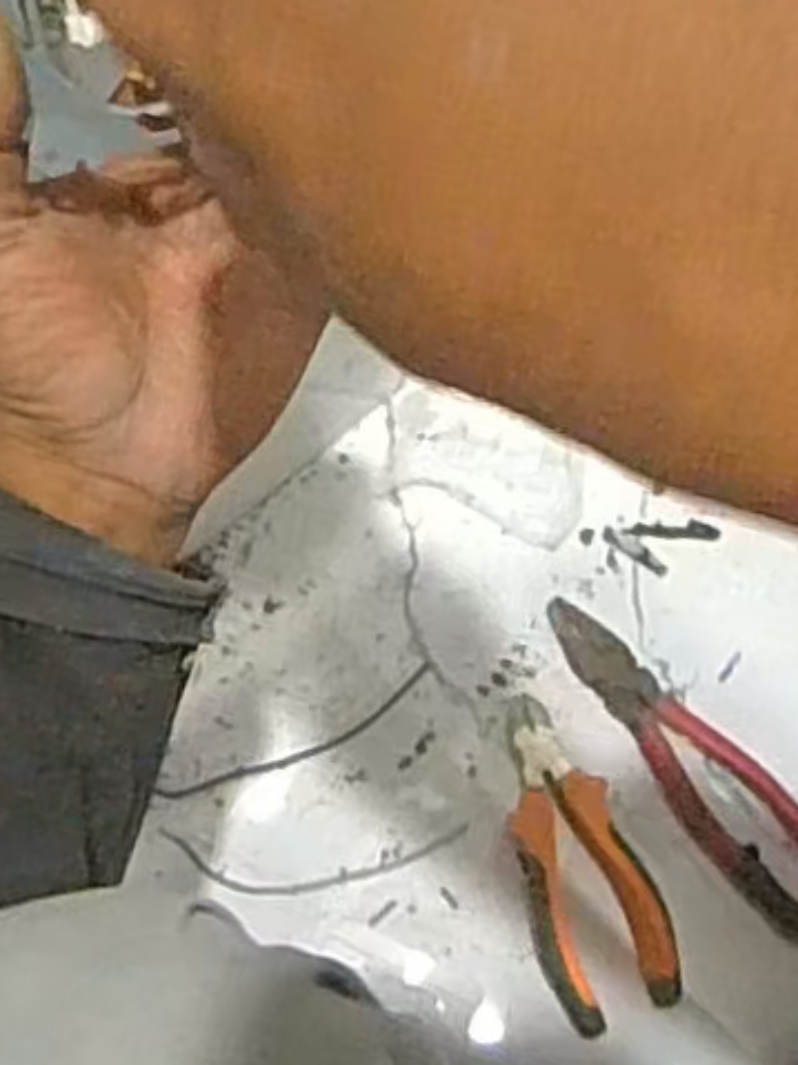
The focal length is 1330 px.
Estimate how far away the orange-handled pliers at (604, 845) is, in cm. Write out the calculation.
Opposite edges: (528, 697), (656, 1007)
Real size across the view: about 16.0 cm
Apparent size = sqrt((656 - 528)^2 + (1007 - 697)^2) = 335 px
Depth = focal length * real size / apparent size = 1330 * 16.0 / 335 = 63.5 cm
